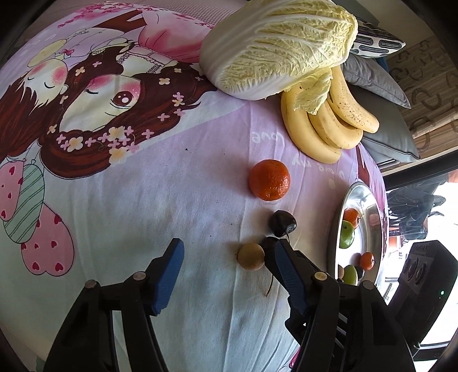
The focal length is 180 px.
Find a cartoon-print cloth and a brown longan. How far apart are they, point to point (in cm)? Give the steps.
Cartoon-print cloth: at (200, 217), depth: about 14.3 cm
Brown longan: at (251, 256), depth: about 14.2 cm
Gap across the image: about 5.5 cm
Depth gap = 14.3 - 14.2 = 0.1 cm
Total distance = sqrt(gap across the image^2 + depth gap^2) = sqrt(5.5^2 + 0.1^2) = 5.5 cm
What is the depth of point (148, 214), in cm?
12.5
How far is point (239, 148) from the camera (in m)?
0.17
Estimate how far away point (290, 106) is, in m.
0.18
